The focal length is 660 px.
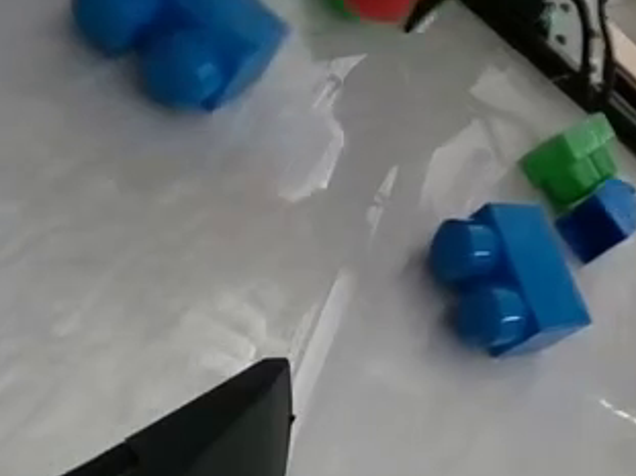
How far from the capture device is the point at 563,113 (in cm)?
45.1

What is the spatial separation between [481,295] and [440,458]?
7.0 centimetres

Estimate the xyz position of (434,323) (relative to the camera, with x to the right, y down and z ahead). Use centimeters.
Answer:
(5.1, 3.7, 28.2)

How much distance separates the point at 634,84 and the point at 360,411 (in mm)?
392

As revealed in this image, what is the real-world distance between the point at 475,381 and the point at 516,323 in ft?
0.10

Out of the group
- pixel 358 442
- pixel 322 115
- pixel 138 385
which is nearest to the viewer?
pixel 138 385

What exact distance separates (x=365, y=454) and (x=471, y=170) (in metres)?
0.18

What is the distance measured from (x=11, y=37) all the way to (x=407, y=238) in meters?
0.17

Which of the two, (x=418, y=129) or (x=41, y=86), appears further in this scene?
(x=418, y=129)

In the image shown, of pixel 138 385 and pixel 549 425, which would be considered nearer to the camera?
pixel 138 385

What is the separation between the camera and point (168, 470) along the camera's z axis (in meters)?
0.07

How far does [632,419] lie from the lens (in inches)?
12.41

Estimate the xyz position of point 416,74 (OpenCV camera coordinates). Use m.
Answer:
(0.058, -0.094, 0.383)

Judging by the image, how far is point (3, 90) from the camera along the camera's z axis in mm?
242

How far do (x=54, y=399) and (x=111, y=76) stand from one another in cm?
13.0

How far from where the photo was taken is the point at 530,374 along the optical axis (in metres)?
0.29

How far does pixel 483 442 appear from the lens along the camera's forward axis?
0.26 metres

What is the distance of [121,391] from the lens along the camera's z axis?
204mm

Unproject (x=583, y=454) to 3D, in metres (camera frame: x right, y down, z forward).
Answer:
(0.122, 0.100, 0.284)

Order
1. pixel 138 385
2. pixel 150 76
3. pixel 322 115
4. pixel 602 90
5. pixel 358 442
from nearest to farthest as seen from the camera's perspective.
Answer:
1. pixel 138 385
2. pixel 358 442
3. pixel 150 76
4. pixel 322 115
5. pixel 602 90

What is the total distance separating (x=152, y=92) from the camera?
0.886 ft

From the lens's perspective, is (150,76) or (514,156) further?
(514,156)

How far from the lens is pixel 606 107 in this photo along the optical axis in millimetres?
463
